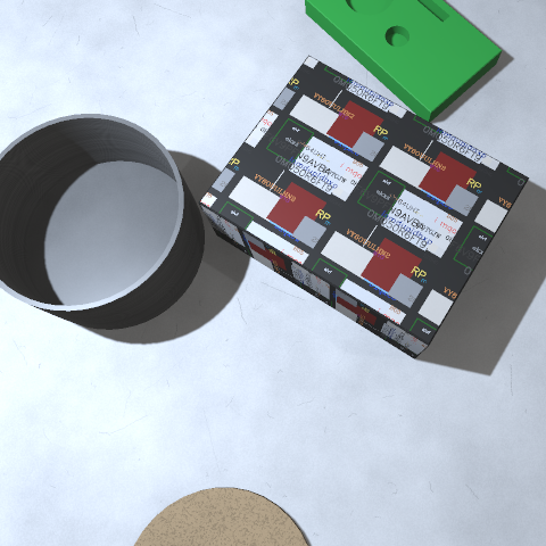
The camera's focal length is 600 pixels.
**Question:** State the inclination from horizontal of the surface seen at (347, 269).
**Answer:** 0 degrees

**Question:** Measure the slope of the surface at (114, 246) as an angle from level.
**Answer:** 0 degrees

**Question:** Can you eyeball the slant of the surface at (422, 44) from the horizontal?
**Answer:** 0 degrees

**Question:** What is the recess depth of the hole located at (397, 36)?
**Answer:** 7 millimetres

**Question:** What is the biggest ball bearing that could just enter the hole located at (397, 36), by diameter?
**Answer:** 14 millimetres

